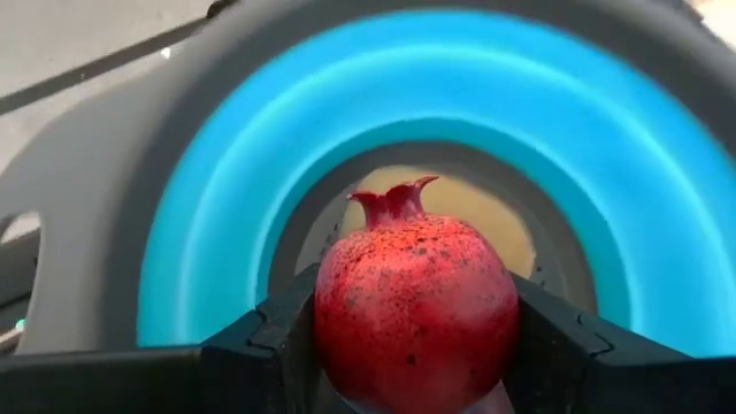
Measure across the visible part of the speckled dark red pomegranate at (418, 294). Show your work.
Real span ≈ 4.3 cm
Endpoints: (314, 294), (518, 294)
Span in the image = 518 − 314 = 204 px
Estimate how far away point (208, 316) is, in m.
0.100
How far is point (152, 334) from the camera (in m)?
0.087
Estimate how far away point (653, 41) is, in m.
0.111
